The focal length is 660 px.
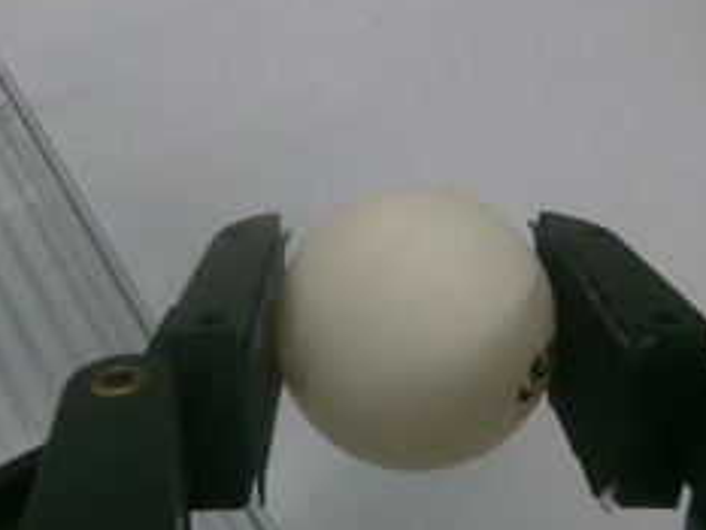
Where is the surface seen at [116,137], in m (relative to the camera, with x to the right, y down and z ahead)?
(-0.090, -0.049, 0.247)

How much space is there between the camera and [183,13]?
0.904 feet

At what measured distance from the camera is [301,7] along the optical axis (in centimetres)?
28.9

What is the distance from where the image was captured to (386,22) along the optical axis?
29.5cm

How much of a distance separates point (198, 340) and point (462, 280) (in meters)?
0.029

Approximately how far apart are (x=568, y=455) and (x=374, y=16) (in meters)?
0.201

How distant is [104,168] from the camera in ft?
0.791

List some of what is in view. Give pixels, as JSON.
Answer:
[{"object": "glossy cream plastic ball", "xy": [416, 325]}]

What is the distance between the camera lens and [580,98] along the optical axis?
0.980 feet

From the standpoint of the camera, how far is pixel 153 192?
0.792 feet

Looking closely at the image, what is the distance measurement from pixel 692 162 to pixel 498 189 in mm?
98

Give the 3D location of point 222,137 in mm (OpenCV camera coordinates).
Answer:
(-51, -50, 256)

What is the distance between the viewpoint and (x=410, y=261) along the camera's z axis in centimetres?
6.9

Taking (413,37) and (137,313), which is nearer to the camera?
(137,313)

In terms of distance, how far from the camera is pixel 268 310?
8.6 cm

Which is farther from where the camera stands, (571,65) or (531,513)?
(571,65)

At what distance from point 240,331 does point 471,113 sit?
23.1 cm

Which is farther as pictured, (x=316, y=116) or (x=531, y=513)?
(x=316, y=116)
